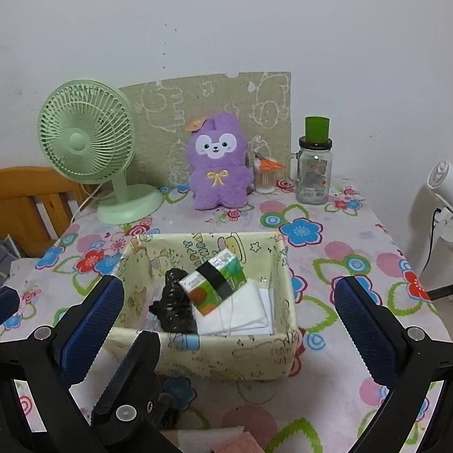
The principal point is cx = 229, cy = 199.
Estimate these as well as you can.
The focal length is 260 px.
Q: Measured from the camera, what are the coordinates of the green fan along x right, y down, z forward? Please use mm.
A: (-256, -142, 393)
Q: x, y, z in mm of the green lid relative to the camera (x right, y down, z forward)?
A: (174, -160, 480)
Q: Determine the vector, in mm, from the camera's origin to the purple plush toy, with components along x right, y down, z forward.
A: (-18, -52, 541)
